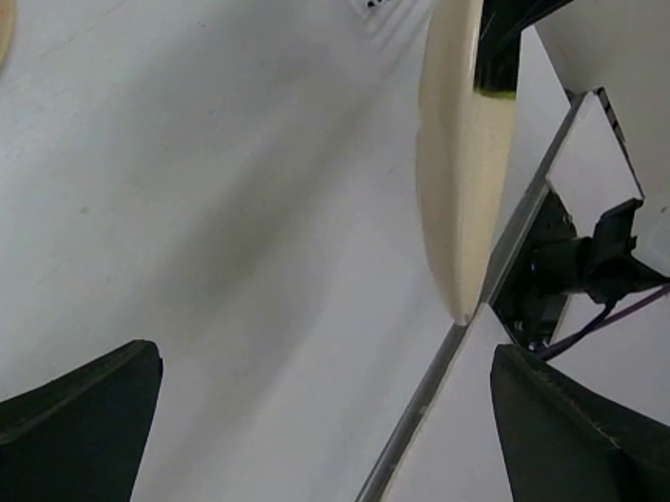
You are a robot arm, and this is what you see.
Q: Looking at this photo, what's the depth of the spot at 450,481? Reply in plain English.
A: Measured from the camera, the spot at 450,481 is 21.8 inches away.
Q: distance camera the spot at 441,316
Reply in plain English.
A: In this image, the depth of the spot at 441,316 is roughly 22.8 inches.
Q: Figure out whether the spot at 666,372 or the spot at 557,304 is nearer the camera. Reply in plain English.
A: Between the spot at 557,304 and the spot at 666,372, the one that comes first in depth is the spot at 557,304.
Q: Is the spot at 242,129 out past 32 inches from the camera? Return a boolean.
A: False
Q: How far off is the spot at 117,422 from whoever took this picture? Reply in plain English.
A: The spot at 117,422 has a depth from the camera of 4.8 inches.
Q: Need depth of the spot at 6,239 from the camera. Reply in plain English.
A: From the viewpoint of this photo, the spot at 6,239 is 13.2 inches away.
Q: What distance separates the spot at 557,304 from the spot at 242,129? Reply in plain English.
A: The distance separating the spot at 557,304 and the spot at 242,129 is roughly 17.5 inches.
